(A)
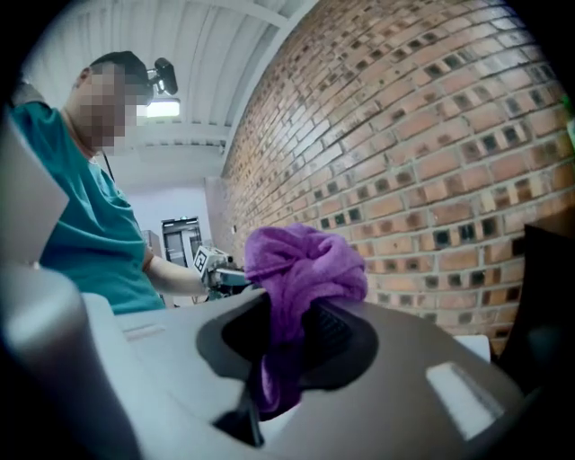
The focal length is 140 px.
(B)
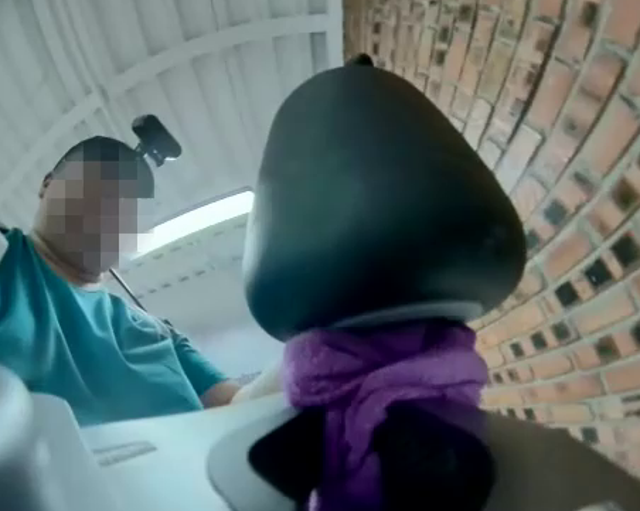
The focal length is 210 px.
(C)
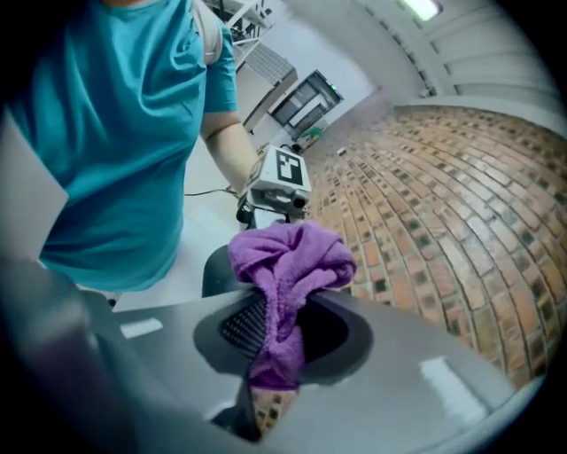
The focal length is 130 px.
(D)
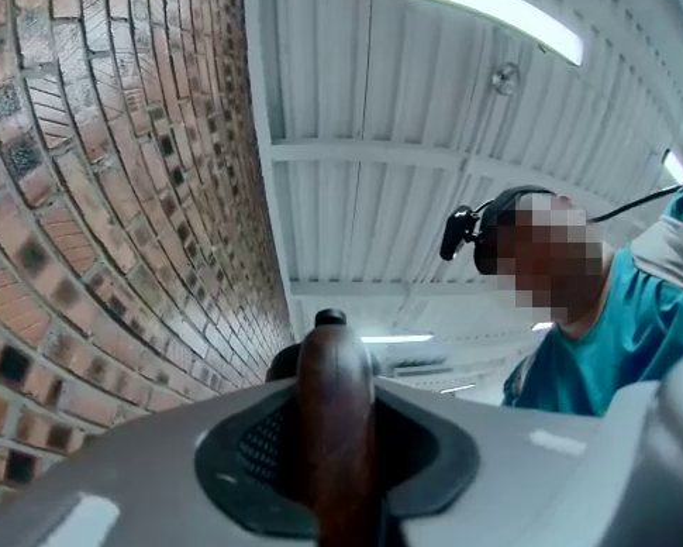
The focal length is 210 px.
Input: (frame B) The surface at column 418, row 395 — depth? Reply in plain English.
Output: It's roughly 2.7in from the lens.
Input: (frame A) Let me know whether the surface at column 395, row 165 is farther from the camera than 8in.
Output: yes
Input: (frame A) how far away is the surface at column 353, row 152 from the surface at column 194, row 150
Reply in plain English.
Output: Looks like 94.7in.
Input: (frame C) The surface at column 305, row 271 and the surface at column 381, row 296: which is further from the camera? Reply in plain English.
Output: The surface at column 381, row 296 is farther.
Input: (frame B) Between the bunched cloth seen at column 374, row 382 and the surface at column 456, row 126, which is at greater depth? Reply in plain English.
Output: The surface at column 456, row 126, by depth.
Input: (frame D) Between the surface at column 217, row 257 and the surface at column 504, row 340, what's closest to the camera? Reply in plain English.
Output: The closer one is the surface at column 217, row 257.
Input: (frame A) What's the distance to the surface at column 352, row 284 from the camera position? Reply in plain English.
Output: It's about 3.4in away.
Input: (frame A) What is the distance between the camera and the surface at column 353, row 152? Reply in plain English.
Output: Around 15.6in.
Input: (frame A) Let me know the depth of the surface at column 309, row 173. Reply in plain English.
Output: About 22.5in from the camera.
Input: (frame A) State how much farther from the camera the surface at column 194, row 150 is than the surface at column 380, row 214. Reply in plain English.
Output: 55.0in, approximately.
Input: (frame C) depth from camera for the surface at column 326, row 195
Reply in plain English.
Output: 40.5in or so.
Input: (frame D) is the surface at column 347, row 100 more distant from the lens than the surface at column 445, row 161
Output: no
